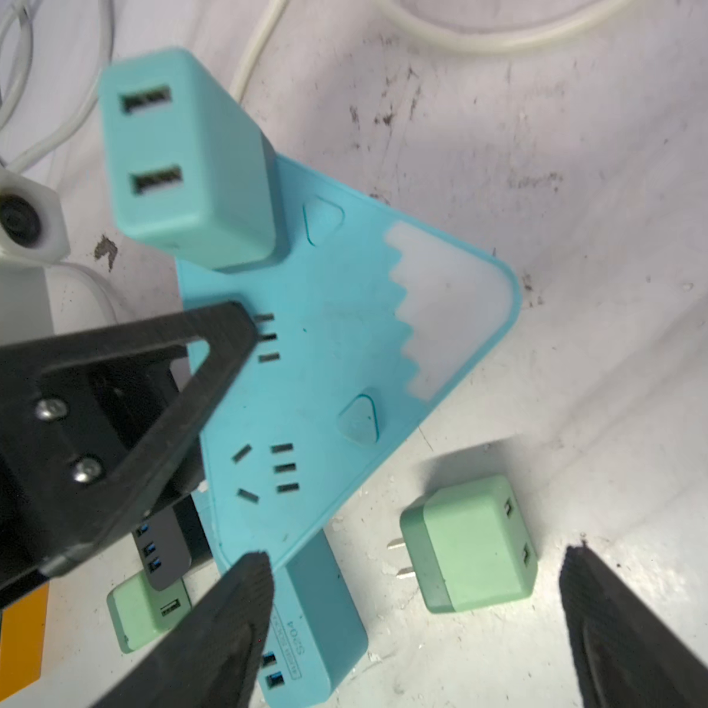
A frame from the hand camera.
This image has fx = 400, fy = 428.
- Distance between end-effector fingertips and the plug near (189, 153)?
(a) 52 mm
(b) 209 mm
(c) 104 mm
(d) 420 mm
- c
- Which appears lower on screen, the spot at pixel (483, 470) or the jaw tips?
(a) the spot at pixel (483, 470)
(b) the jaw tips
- b
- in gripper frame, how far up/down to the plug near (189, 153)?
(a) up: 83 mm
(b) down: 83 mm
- a
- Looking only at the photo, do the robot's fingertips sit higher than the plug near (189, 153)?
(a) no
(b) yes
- a
